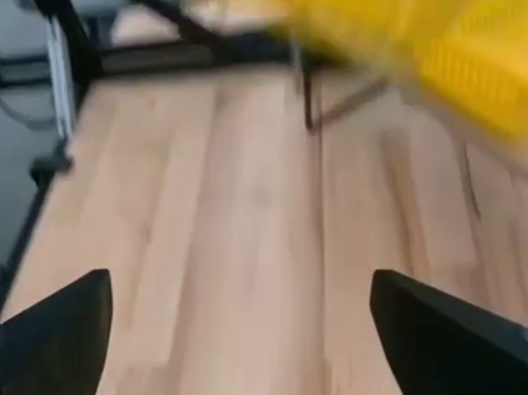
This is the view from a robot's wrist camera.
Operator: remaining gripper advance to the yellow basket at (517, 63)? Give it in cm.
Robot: 19 centimetres.
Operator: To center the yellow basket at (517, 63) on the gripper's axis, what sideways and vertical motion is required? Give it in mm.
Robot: Right: 173 millimetres / up: 41 millimetres.
